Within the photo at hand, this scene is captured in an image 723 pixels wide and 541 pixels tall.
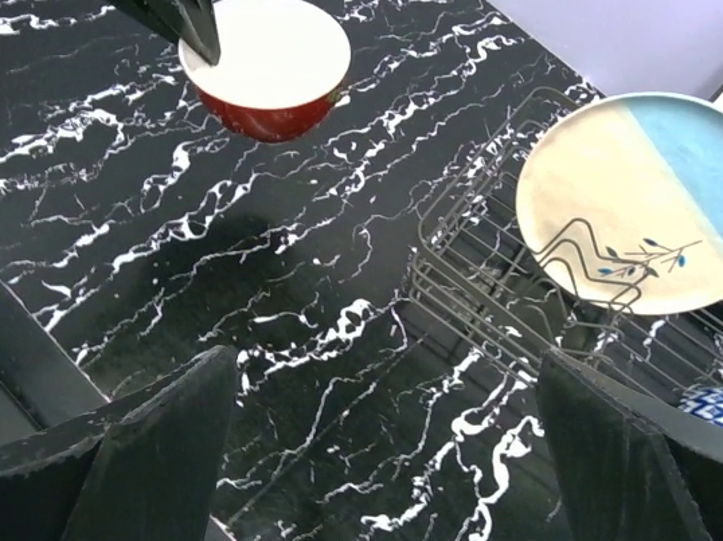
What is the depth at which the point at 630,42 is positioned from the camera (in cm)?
65.8

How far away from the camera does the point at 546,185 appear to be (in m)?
0.466

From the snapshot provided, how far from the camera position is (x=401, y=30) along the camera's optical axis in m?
0.676

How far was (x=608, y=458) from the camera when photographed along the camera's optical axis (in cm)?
9.7

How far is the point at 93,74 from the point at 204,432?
50.4 centimetres

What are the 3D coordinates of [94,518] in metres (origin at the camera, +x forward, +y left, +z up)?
(0.080, 0.040, -0.038)

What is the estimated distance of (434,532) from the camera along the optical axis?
0.373 meters

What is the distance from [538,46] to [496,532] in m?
0.641

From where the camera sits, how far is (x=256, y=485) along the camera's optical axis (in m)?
0.363

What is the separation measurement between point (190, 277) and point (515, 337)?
0.289m

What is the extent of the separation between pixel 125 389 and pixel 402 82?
1.469ft

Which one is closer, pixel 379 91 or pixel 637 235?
pixel 637 235

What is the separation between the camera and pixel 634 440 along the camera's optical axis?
0.086 metres

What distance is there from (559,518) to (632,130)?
31.2cm

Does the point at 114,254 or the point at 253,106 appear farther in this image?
the point at 114,254

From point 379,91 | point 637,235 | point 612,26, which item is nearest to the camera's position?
point 637,235

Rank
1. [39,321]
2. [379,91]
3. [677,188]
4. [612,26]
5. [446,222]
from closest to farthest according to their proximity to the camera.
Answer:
[39,321] < [677,188] < [446,222] < [379,91] < [612,26]

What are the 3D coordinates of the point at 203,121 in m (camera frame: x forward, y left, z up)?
(0.521, 0.152, 0.143)

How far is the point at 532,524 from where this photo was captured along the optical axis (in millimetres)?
391

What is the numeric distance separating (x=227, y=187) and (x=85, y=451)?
0.428 metres

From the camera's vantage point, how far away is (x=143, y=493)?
94 millimetres

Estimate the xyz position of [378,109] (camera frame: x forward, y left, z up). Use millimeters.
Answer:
(589, -19, 177)

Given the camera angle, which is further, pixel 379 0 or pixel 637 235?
pixel 379 0
